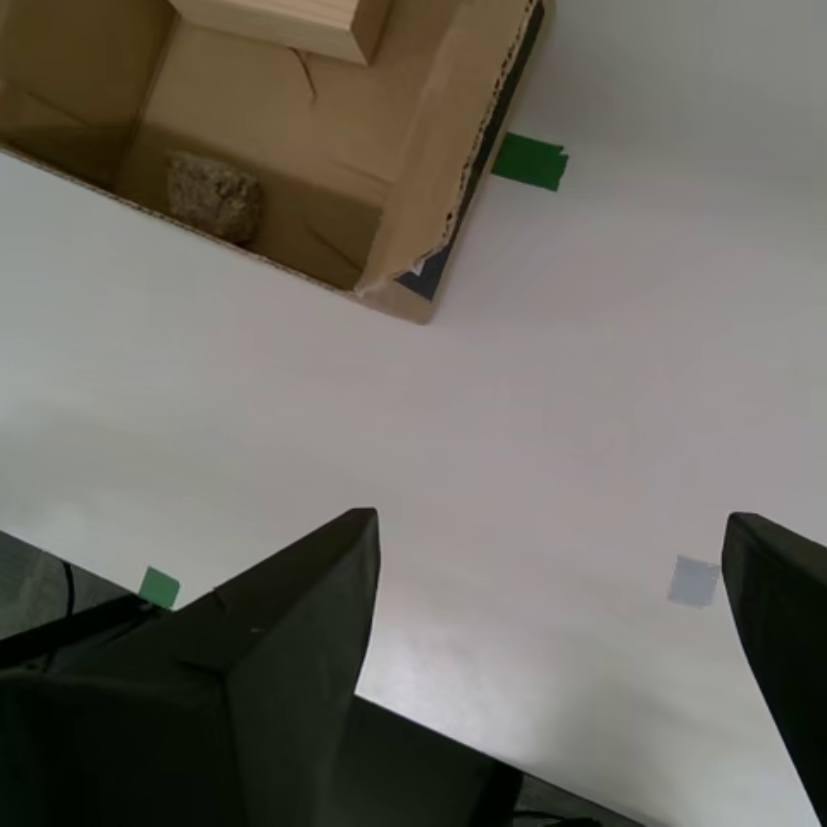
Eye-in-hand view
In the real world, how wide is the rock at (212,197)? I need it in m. 0.058 metres.
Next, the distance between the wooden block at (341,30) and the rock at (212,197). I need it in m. 0.120 metres.
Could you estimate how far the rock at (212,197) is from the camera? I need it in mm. 394 millimetres.
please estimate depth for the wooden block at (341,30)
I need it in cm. 36.4 centimetres.
